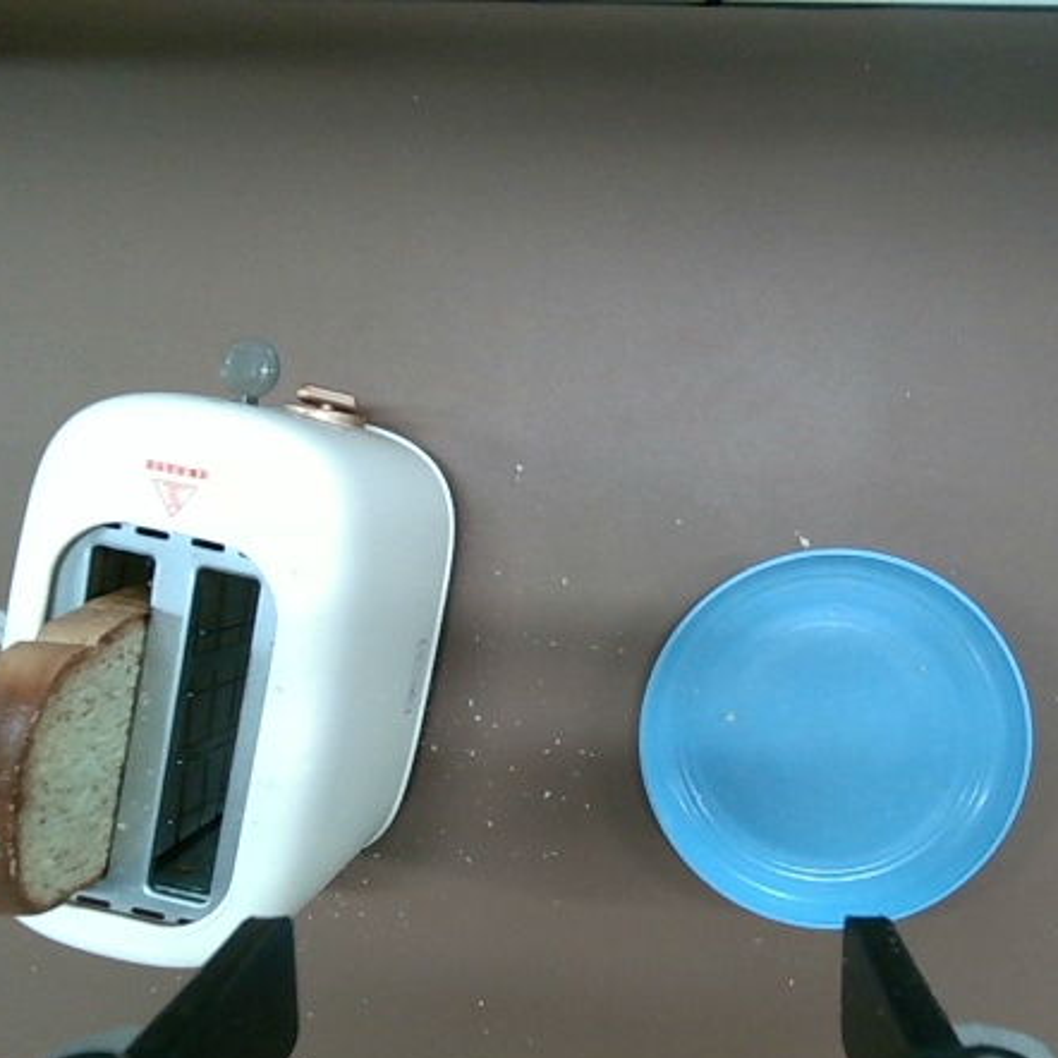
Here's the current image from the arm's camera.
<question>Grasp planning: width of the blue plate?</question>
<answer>Roughly 20 centimetres</answer>
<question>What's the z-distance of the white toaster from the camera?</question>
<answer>Roughly 34 centimetres</answer>
